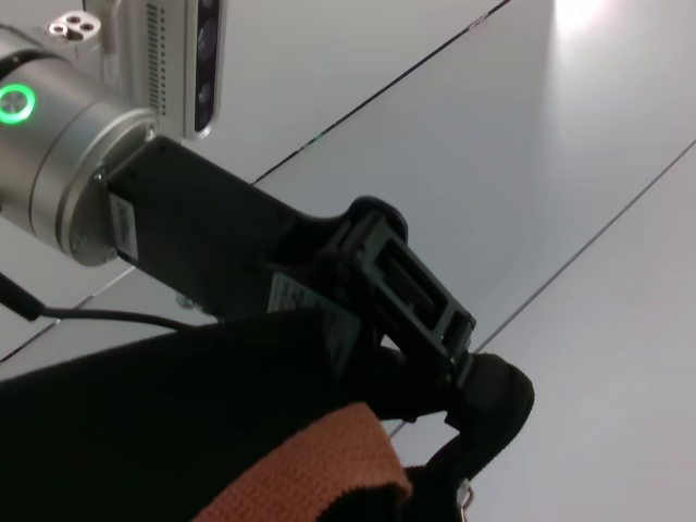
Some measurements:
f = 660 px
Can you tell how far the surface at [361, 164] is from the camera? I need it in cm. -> 85.2 centimetres
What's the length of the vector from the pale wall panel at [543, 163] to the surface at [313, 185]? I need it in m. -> 0.285 metres
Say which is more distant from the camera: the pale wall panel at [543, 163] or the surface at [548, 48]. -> the surface at [548, 48]
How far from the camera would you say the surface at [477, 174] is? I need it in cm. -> 77.8 centimetres
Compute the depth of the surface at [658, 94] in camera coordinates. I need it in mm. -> 789 millimetres
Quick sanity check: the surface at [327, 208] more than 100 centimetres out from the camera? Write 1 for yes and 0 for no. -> 0
